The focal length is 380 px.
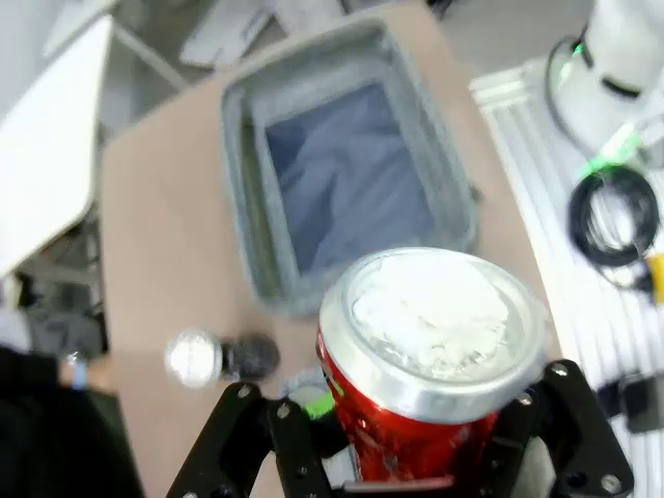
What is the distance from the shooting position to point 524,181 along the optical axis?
50.3 centimetres

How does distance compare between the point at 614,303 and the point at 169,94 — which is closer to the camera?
the point at 614,303

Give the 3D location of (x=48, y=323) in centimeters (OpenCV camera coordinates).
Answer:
(-76.6, 18.5, 79.9)

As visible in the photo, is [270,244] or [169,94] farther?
[169,94]

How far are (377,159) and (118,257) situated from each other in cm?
41.4

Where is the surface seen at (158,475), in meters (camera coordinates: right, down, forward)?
(-0.251, 0.318, 0.435)

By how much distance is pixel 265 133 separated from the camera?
1.523ft

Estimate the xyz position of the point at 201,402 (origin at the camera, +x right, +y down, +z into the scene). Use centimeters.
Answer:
(-16.7, 18.8, 43.5)

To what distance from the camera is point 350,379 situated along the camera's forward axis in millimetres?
86

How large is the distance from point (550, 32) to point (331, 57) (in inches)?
55.89

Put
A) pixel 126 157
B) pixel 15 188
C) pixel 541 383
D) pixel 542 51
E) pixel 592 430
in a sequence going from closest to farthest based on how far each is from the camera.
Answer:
1. pixel 592 430
2. pixel 541 383
3. pixel 126 157
4. pixel 15 188
5. pixel 542 51

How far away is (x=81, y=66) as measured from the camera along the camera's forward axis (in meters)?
0.71

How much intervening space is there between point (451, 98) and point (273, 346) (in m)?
0.36

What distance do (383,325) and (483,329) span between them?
26 mm

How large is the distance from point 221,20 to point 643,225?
200.1 cm

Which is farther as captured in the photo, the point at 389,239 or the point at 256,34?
the point at 256,34

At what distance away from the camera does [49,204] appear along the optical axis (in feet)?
2.07

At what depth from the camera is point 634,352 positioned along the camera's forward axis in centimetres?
40.4

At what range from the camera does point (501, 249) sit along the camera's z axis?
0.37m

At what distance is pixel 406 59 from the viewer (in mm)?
350

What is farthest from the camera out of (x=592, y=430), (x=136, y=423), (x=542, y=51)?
(x=542, y=51)

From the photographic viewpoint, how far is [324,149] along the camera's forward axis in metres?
0.44

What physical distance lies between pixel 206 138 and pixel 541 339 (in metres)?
0.52
